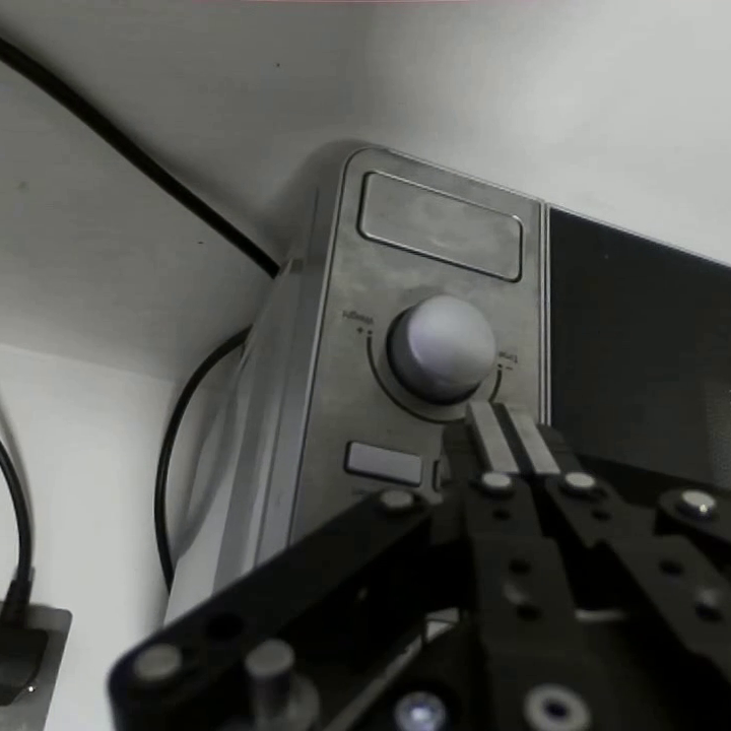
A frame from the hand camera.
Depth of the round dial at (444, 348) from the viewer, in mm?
Roughly 203 millimetres from the viewpoint.
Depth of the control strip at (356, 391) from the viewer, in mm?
Roughly 201 millimetres from the viewpoint.
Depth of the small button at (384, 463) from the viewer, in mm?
Roughly 194 millimetres from the viewpoint.
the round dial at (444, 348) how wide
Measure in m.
I'd put it at 0.033 metres.
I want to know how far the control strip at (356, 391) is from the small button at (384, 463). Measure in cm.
About 2.2 centimetres, straight-line.
